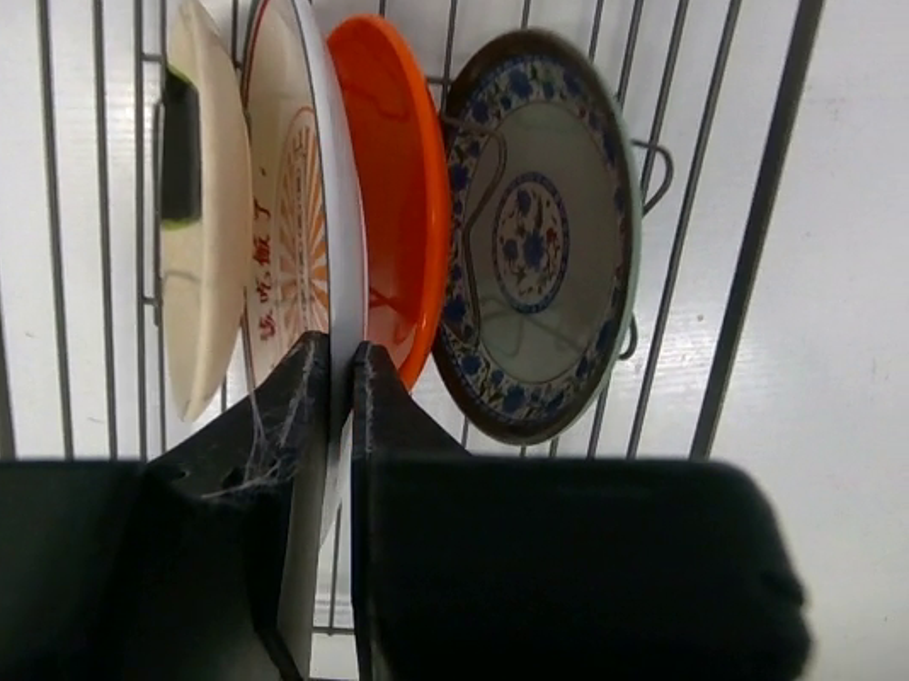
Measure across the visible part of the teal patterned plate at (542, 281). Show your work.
Actual size ≈ 13.3 cm
Opposite edges: (530, 444), (548, 32)
Size in pixels = √((548 - 530)² + (444 - 32)²) = 412 px
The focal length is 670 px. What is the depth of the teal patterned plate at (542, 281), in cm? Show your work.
Distance from the camera = focal length · actual size / size in pixels = 670 · 13.3 / 412 = 21.6 cm
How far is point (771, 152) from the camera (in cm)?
31.6
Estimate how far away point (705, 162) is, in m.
0.318
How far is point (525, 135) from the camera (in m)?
0.234
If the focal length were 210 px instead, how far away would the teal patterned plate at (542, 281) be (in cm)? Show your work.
Distance from the camera = focal length · actual size / size in pixels = 210 · 13.3 / 412 = 6.8 cm
